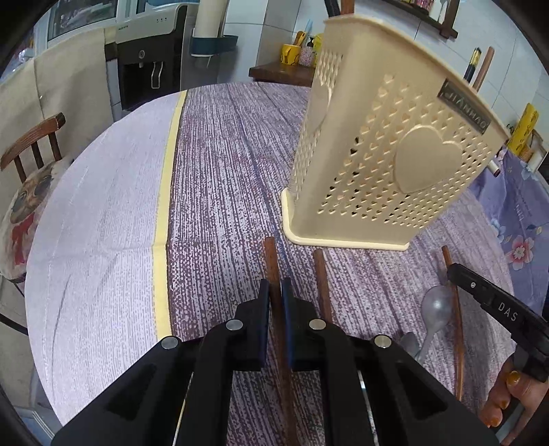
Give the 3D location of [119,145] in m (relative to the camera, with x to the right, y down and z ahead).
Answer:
(-0.201, -0.110, 0.200)

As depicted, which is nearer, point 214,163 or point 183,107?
point 214,163

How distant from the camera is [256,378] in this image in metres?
0.102

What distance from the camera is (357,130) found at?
86 mm

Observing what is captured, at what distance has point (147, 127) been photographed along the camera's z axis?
227mm

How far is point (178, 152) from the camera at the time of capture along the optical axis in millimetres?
206

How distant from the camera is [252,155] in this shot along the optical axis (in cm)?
22.0

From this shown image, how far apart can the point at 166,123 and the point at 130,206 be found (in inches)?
6.05

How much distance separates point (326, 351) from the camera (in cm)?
6.0

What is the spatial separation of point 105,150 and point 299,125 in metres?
0.283

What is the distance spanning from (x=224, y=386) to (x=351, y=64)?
0.400 feet

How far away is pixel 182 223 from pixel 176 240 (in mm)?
17

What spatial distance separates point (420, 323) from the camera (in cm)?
13.9

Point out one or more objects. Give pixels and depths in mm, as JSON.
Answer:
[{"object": "cream utensil holder", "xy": [387, 144], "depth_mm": 90}, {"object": "grey spoon", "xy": [435, 309], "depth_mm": 129}, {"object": "purple striped cloth", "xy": [223, 165], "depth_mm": 206}]

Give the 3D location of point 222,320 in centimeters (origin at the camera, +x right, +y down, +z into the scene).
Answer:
(-3.3, 5.6, 12.0)

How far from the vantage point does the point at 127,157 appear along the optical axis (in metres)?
0.188

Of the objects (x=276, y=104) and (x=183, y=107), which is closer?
(x=183, y=107)

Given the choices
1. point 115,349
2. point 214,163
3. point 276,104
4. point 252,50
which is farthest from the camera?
point 252,50
